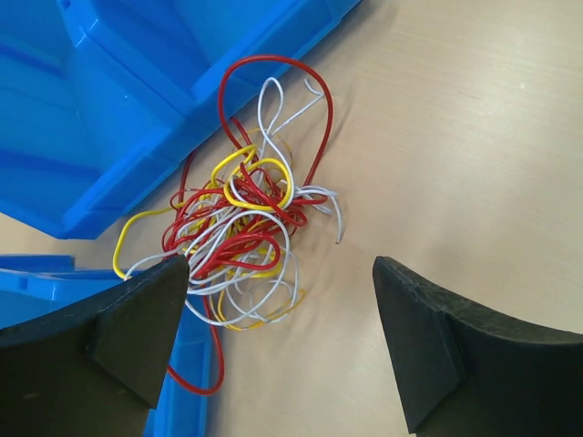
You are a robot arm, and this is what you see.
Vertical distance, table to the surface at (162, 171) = 0.028 meters
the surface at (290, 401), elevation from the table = 0.000 meters
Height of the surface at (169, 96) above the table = 0.067 meters
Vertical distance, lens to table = 0.222 meters
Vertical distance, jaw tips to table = 0.090 meters
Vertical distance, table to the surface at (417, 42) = 0.000 meters
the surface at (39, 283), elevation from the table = 0.109 meters
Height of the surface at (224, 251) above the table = 0.045 meters
